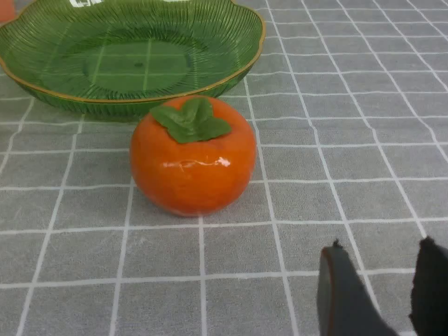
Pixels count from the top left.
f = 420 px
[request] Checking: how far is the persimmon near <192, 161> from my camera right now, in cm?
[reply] approximately 24.2 cm
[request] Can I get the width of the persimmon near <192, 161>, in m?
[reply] approximately 0.078 m
